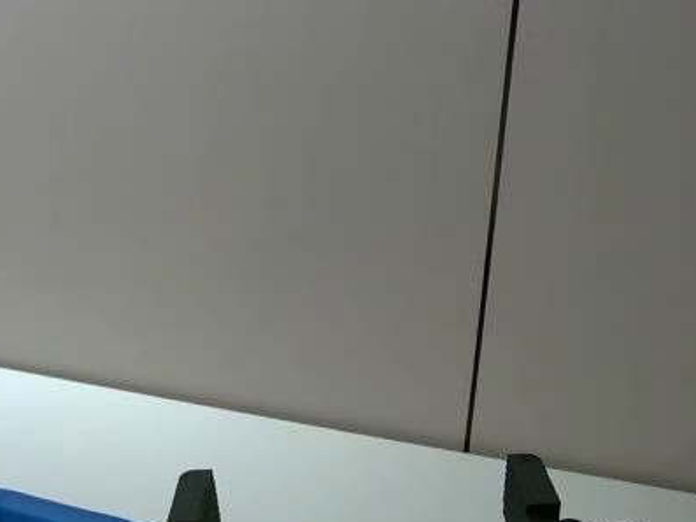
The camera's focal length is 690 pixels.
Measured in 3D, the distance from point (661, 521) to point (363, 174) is 32.8cm.
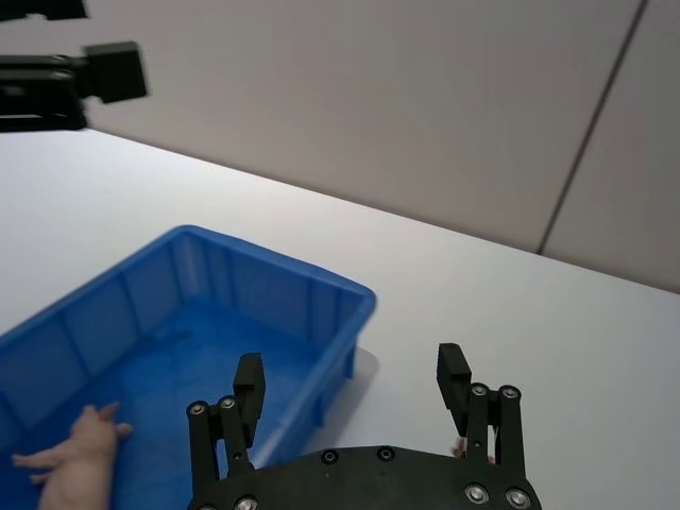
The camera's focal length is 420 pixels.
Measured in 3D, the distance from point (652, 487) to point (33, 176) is 69.1cm.
